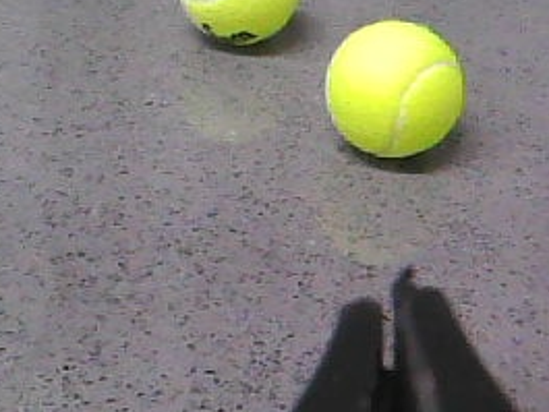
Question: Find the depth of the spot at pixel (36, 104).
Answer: approx. 515 millimeters

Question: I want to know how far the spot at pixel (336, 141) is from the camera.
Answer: approx. 505 millimeters

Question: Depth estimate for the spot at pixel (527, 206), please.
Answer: approx. 469 millimeters

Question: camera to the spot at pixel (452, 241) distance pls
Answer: approx. 443 millimeters

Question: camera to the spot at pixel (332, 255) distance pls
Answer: approx. 430 millimeters

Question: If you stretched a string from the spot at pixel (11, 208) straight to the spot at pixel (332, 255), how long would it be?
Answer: approx. 136 millimeters

